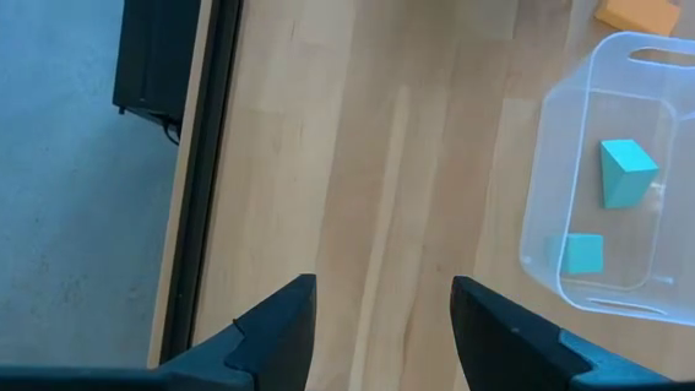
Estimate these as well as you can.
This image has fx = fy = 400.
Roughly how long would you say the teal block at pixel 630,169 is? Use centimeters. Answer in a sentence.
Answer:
It's about 5.8 cm long.
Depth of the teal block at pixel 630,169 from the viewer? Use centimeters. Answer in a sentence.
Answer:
It's roughly 32.3 cm from the lens.
